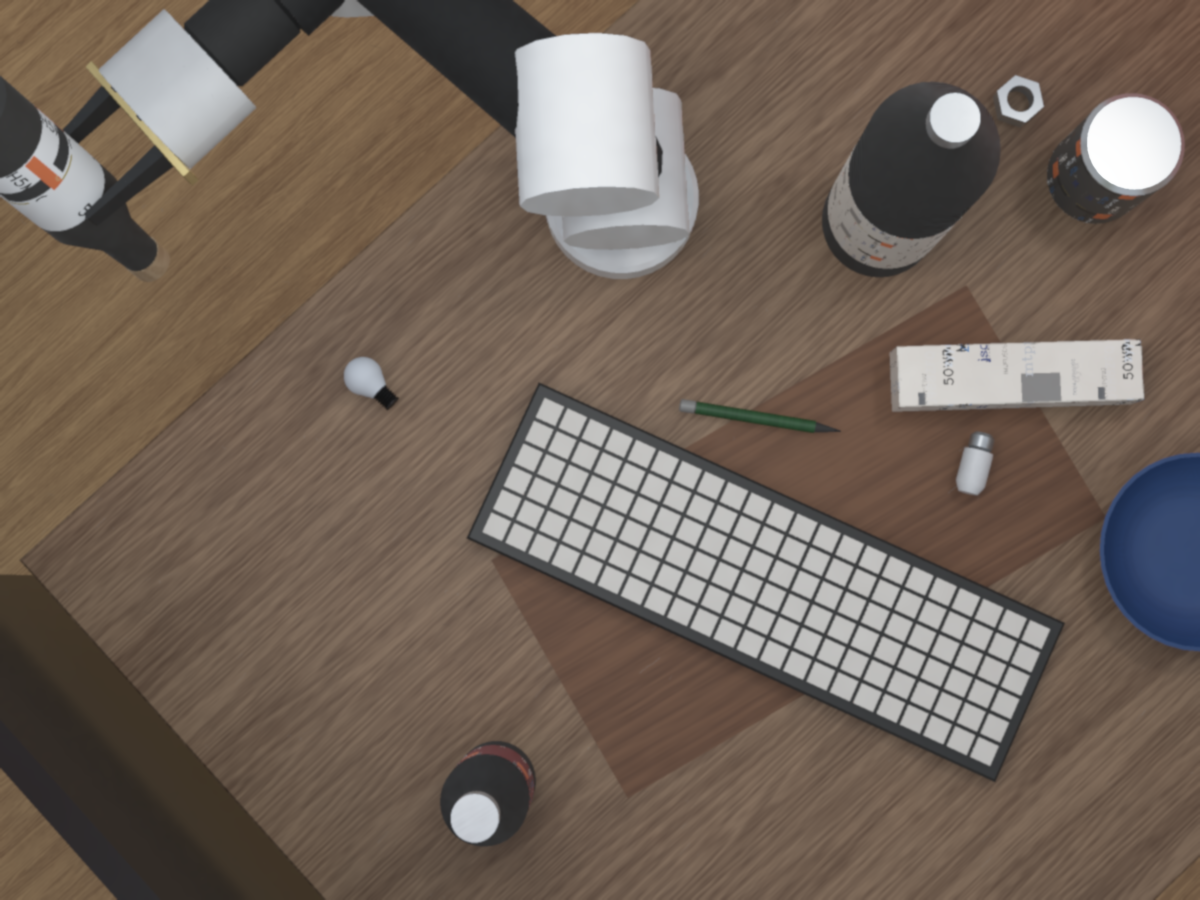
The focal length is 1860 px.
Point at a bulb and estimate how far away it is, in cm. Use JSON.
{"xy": [368, 381], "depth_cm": 139.3}
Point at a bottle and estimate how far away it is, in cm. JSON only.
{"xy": [66, 188], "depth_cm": 123.4}
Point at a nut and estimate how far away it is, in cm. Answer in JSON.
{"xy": [1028, 91], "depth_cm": 142.4}
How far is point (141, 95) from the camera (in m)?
1.25
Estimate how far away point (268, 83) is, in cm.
231.3
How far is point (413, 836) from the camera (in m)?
1.39
